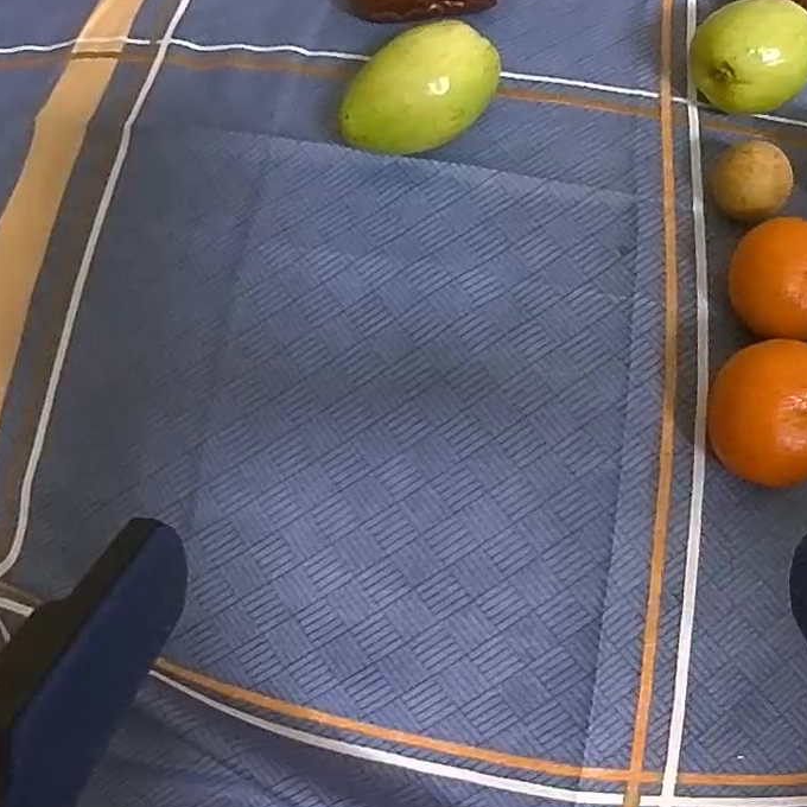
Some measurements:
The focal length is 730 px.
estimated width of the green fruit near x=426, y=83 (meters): 0.035
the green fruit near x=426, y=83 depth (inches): 8.1
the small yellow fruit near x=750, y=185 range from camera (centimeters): 20.4
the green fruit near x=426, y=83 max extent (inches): 2.0
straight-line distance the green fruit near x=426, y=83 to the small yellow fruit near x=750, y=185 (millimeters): 101
